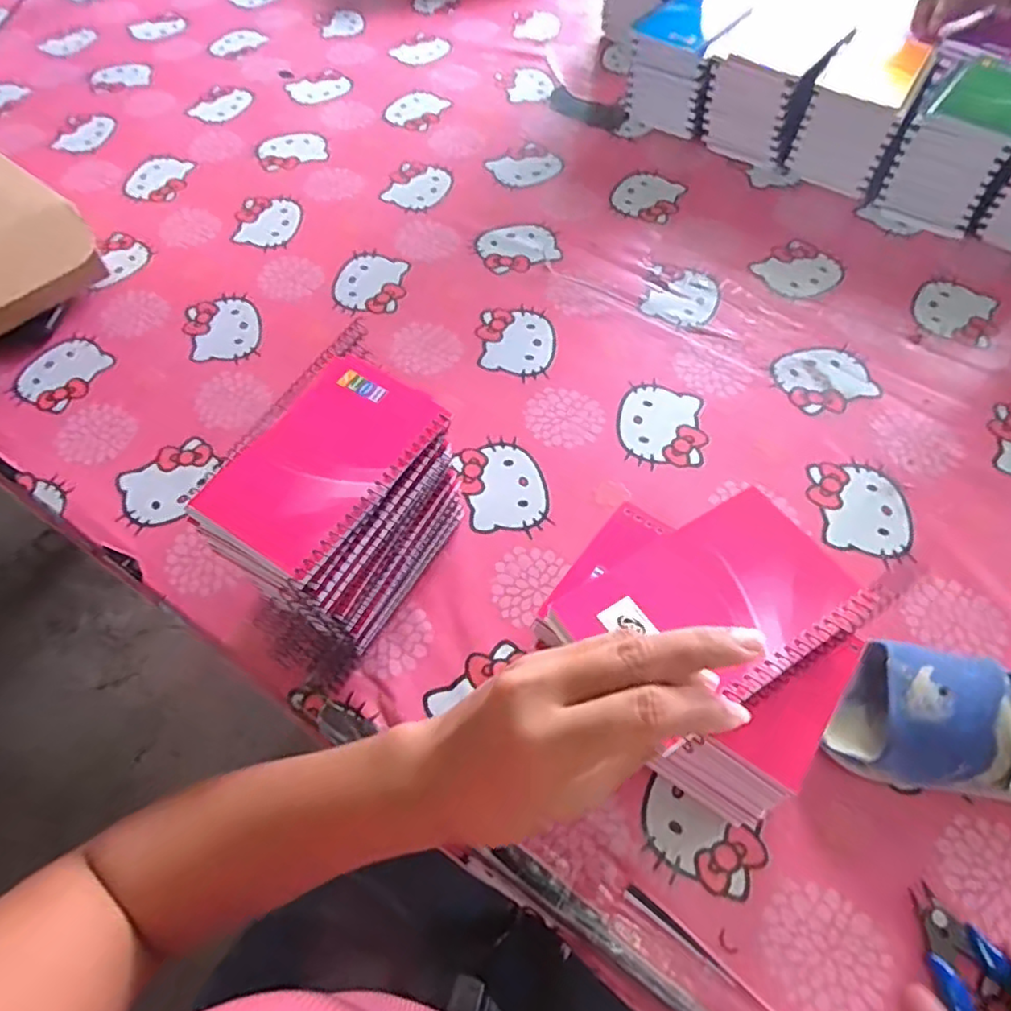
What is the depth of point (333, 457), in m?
0.357
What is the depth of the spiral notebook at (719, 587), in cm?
29.5
